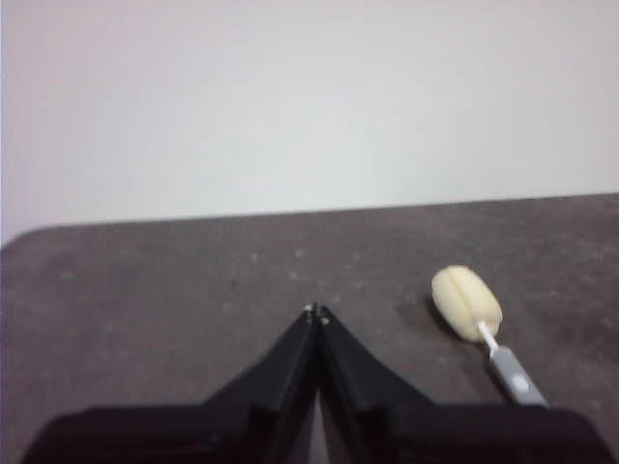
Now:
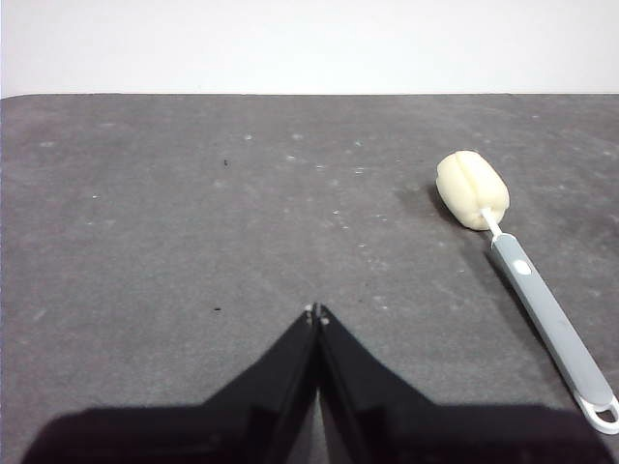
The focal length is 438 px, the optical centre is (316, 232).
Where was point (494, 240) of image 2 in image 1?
[492, 355]
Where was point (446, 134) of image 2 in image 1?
[439, 244]
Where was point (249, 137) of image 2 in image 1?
[254, 257]
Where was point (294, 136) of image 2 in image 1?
[297, 254]
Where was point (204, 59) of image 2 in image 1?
[213, 187]
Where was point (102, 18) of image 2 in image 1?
[122, 158]
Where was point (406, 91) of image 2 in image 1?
[399, 203]
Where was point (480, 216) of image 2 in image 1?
[476, 330]
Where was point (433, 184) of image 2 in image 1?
[430, 297]
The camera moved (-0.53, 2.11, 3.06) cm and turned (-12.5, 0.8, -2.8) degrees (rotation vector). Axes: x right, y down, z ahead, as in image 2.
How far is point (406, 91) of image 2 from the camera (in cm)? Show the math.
Match in image 1: (399, 203)
Lens distortion: small
Corrected for the turn = (399, 203) rotated by (12.5, -0.8, 2.8) degrees = (399, 108)
Disparity in y = 108 - 91 = 17 px
Pixels from centre = 108 - 232 = -124 px
Depth = (focal length × move down - pixels from centre × move ahead) / disparity = (438 × 2.11 - (-124) × 3.06) / 17 = (924.18 - (-379.44)) / 17 = 1303.62 / 17 = 76.7 cm
